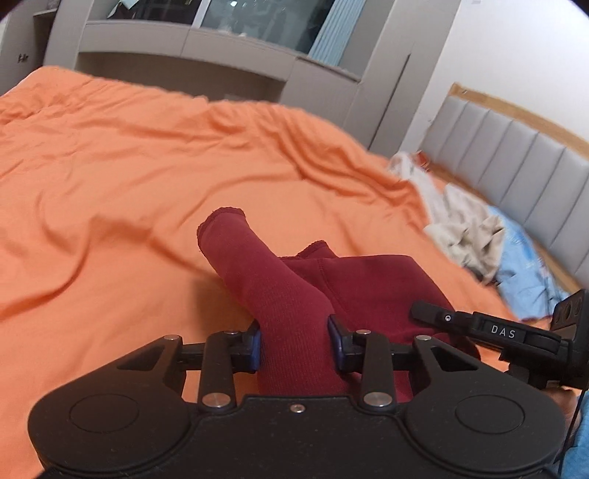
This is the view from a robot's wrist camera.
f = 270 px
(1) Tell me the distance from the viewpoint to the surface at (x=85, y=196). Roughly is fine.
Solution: 339 millimetres or so.
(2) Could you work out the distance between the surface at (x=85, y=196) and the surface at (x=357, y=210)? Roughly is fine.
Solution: I get 574 millimetres.
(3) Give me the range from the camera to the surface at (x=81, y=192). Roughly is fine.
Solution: It's roughly 343 millimetres from the lens.
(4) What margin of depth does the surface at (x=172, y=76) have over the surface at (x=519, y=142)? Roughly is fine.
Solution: Estimated 447 millimetres.
